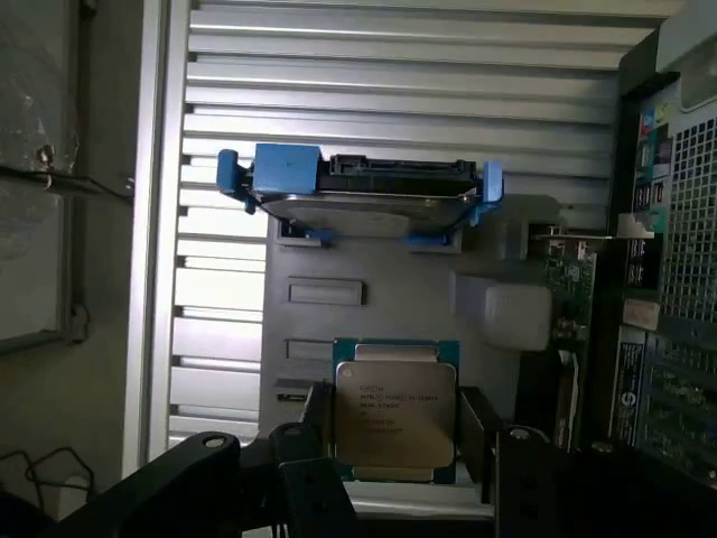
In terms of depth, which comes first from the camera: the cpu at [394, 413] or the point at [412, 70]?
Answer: The cpu at [394, 413].
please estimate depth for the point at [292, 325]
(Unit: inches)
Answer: Around 13.2 in.
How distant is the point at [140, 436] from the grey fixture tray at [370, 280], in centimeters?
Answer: Around 22.3 cm.
